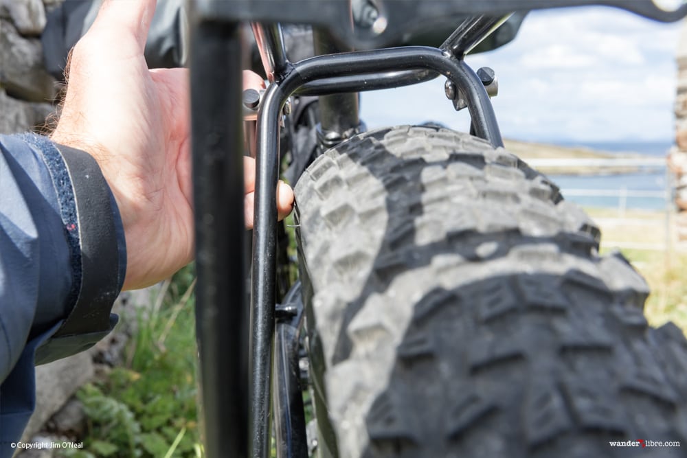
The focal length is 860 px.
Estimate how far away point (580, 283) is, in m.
0.442
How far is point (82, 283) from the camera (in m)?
0.497
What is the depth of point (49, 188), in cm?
49.8
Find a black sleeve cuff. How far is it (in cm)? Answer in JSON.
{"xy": [91, 260], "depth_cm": 49.8}
